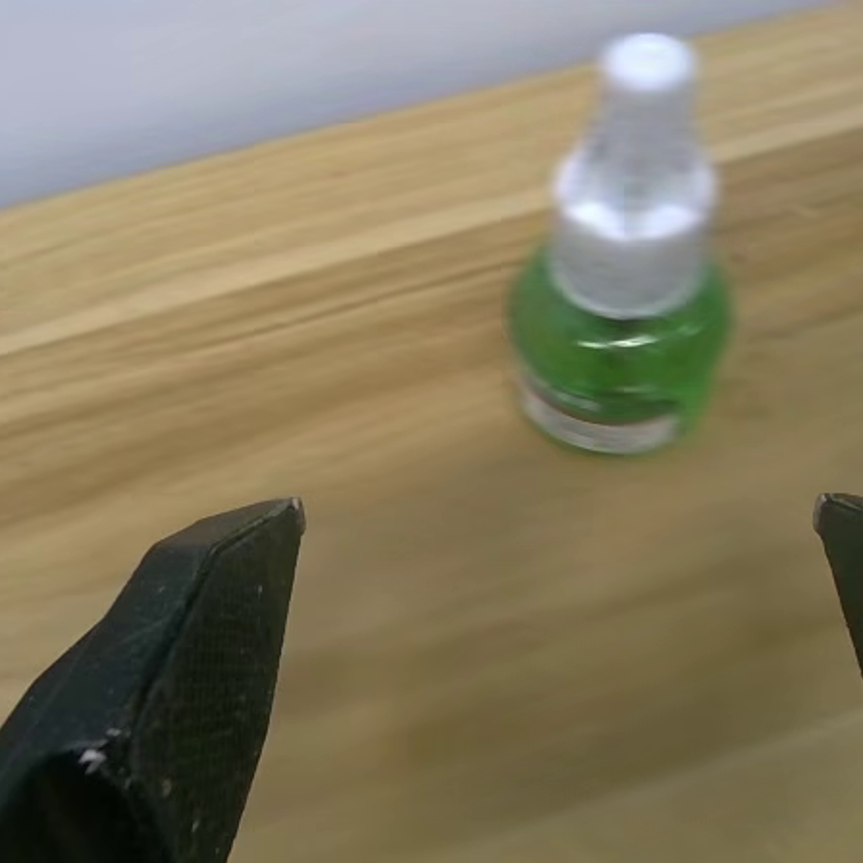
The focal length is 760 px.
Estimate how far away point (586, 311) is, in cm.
13.8
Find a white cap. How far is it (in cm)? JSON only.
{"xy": [636, 193], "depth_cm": 11.8}
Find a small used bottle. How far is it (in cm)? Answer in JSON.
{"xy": [619, 307], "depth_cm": 13.5}
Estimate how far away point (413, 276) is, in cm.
20.2
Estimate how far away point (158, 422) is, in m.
0.182
